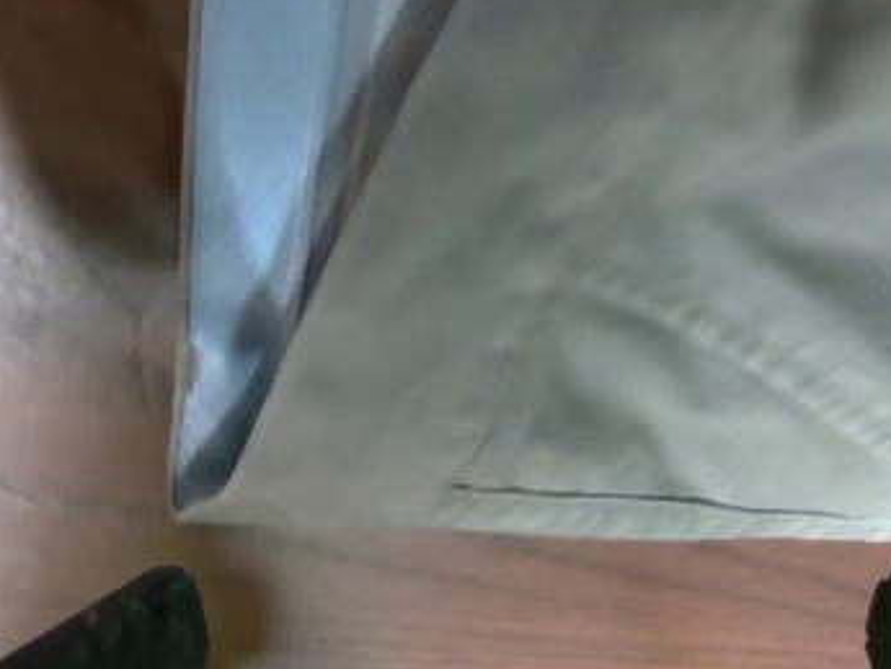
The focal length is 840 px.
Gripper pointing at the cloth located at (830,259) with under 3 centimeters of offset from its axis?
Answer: No
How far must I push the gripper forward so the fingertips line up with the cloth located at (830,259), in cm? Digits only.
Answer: 6.6
